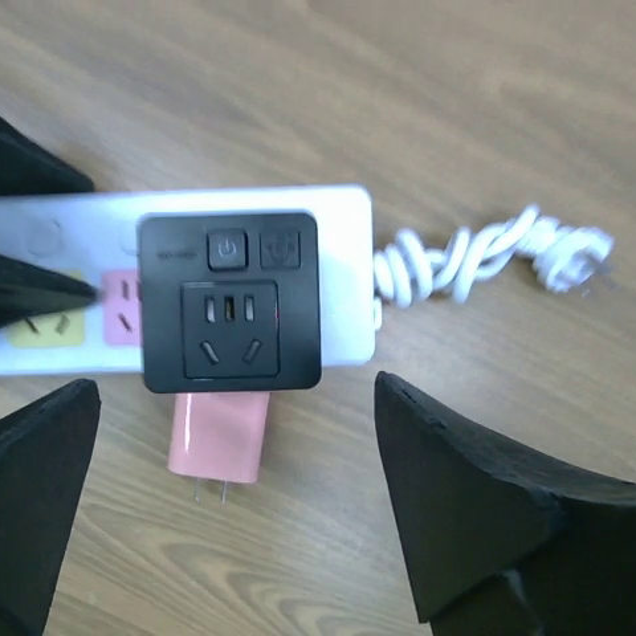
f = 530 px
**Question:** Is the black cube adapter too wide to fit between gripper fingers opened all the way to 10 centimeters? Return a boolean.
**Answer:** false

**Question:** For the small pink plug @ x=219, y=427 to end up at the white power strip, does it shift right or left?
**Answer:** left

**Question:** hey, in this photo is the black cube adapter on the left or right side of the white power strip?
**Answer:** right

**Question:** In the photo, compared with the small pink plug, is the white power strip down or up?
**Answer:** up

